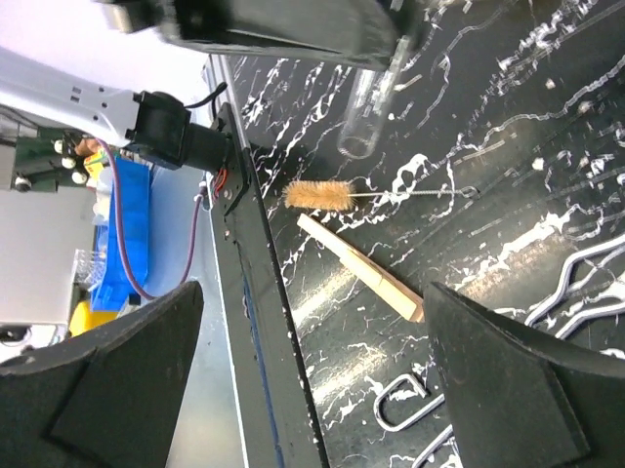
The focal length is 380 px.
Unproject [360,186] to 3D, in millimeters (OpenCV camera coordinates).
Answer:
(40, -46, 341)

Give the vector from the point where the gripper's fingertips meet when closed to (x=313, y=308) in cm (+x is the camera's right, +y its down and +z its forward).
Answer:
(-0.1, 4.8, 21.5)

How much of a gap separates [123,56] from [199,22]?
0.729 meters

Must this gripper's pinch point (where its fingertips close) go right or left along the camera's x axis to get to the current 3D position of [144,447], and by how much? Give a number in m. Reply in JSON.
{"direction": "left", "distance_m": 0.042}

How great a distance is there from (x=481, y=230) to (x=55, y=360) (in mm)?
232

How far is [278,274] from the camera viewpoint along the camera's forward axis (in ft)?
1.390

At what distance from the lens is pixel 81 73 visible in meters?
0.731

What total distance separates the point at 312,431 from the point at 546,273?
23.5 cm

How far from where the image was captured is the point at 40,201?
181.0 cm

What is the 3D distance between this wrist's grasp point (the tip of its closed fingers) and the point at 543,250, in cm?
14.3

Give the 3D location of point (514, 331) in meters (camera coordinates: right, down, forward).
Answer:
(0.047, 0.022, 0.091)

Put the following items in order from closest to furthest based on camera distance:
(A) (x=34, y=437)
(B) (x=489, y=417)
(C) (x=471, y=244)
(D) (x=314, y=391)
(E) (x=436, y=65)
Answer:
1. (A) (x=34, y=437)
2. (B) (x=489, y=417)
3. (C) (x=471, y=244)
4. (E) (x=436, y=65)
5. (D) (x=314, y=391)

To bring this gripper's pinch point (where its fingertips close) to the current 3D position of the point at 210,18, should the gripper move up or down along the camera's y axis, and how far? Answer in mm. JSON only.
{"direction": "up", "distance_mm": 100}

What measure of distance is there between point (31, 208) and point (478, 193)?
2.123 metres

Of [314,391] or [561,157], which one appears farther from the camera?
[314,391]

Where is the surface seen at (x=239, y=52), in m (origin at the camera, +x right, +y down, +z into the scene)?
(-0.028, -0.068, 0.138)

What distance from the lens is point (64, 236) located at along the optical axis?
6.204 feet

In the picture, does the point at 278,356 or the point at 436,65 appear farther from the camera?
the point at 278,356

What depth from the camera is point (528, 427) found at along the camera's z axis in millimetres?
74

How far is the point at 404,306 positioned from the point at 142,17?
8.42 inches

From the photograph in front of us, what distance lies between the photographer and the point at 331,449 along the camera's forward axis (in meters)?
0.314

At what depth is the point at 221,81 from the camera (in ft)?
2.222

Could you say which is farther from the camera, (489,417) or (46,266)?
(46,266)

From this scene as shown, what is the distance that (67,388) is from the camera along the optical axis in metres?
0.068

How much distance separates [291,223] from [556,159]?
0.264m

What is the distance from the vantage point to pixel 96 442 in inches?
3.01

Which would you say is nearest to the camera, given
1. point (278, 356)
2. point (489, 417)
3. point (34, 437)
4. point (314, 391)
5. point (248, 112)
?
point (34, 437)
